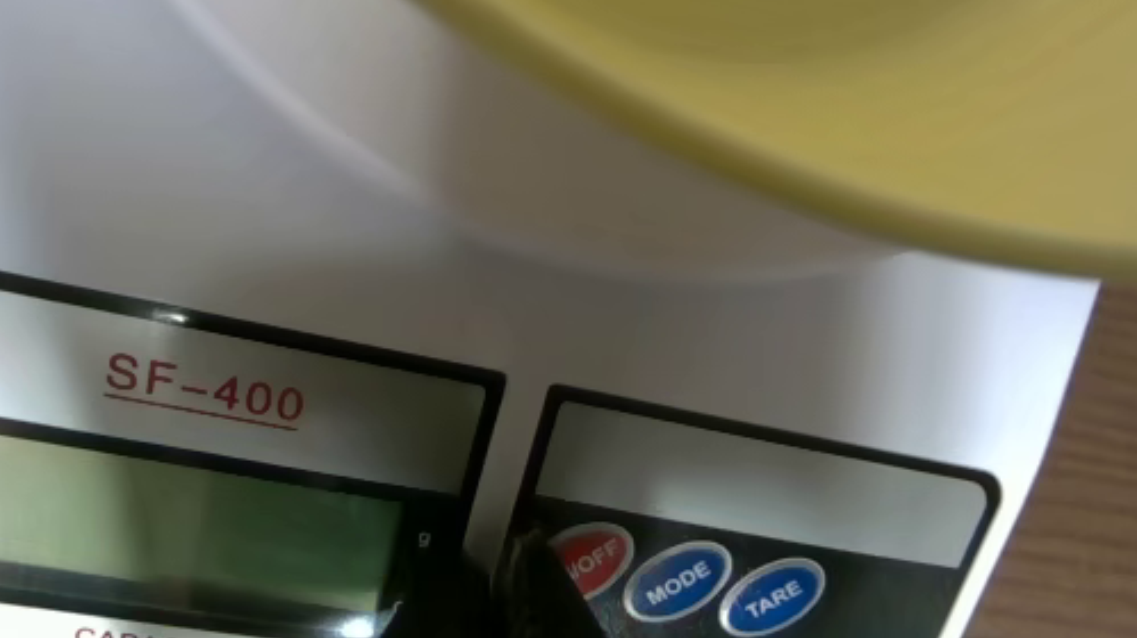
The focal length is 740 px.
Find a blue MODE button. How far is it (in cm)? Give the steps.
Position in the image: (682, 577)
Endpoints: (626, 602), (729, 561)
Size in the image = √((729 − 626)² + (602 − 561)²) = 111 px
Physical size ≈ 1.5 cm
Depth = focal length × physical size / size in the image = 740 × 1.5 / 111 = 10.0 cm
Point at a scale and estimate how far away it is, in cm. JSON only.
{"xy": [226, 388], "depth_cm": 8.5}
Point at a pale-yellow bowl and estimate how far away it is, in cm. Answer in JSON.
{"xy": [835, 42], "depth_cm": 8.5}
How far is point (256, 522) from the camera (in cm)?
9.0
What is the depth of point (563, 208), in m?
0.084
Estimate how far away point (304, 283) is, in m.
0.083
